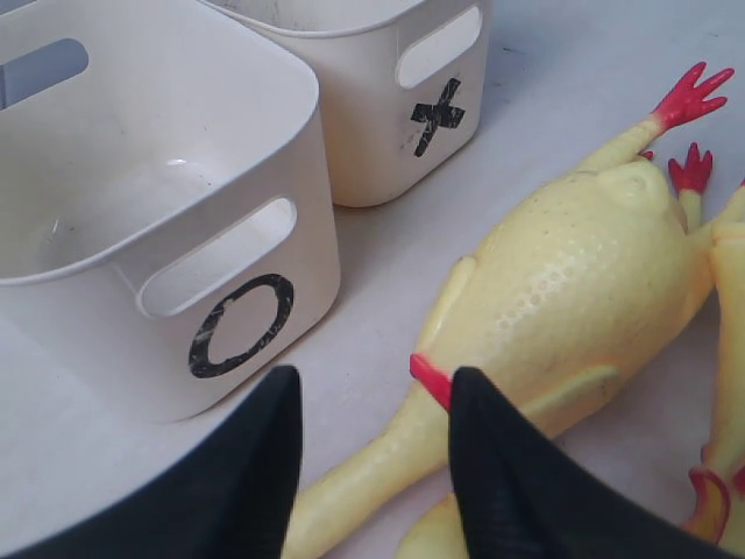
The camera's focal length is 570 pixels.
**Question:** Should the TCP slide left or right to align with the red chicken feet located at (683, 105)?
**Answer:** right

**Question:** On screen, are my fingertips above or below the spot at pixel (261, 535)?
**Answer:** above

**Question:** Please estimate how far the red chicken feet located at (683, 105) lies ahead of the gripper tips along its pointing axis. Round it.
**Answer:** 8 inches

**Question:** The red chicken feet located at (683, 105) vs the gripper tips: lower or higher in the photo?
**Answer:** higher

